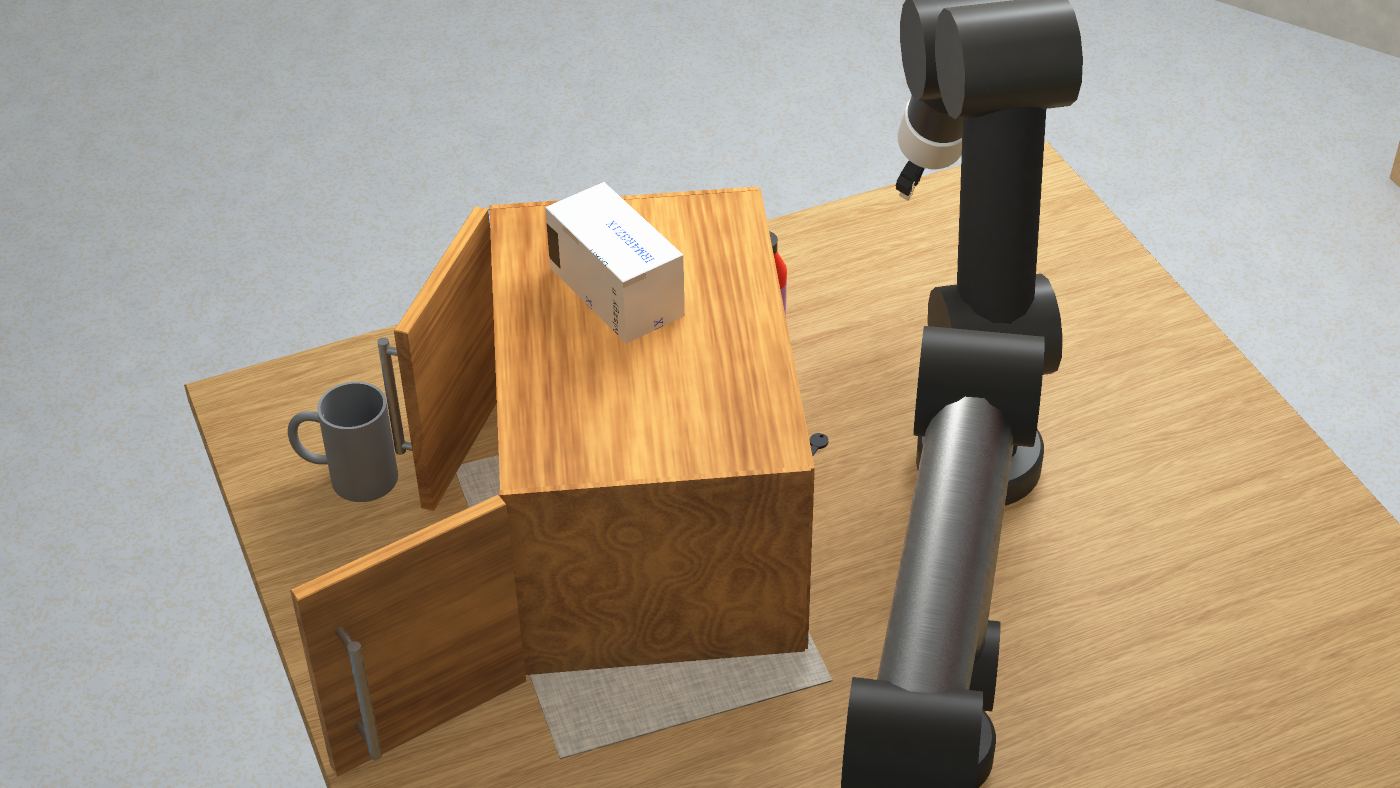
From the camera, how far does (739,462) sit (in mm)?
1756

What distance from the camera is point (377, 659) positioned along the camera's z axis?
1.750 meters

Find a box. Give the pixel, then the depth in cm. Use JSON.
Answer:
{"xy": [616, 262], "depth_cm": 183.3}

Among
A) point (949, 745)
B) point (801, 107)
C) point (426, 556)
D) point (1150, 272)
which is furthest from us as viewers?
point (801, 107)

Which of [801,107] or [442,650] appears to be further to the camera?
[801,107]

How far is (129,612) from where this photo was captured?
9.962ft

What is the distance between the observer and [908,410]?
7.045 feet

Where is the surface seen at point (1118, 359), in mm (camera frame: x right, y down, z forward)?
(447, -37, 2200)

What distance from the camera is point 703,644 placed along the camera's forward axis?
6.209 ft

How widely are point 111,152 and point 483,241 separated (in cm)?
206.0

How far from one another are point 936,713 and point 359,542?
0.884 metres

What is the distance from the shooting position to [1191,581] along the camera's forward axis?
1973 millimetres

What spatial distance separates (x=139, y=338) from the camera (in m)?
3.474

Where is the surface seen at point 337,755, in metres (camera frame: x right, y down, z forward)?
(-0.317, 0.316, 1.797)

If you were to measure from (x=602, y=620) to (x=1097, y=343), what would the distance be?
0.682 meters

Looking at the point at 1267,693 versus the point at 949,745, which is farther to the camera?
the point at 1267,693

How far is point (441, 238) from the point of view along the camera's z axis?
365.6 centimetres

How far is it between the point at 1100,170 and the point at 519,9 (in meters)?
1.233
